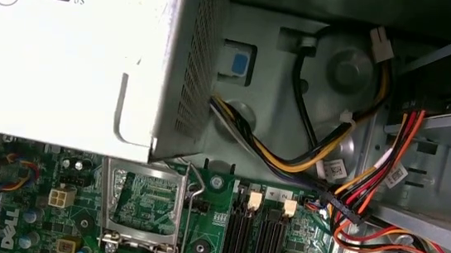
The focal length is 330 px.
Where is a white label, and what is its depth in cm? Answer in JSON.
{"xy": [398, 174], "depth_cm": 17.8}
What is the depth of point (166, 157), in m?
0.082
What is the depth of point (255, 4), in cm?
20.9
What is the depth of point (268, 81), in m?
0.213
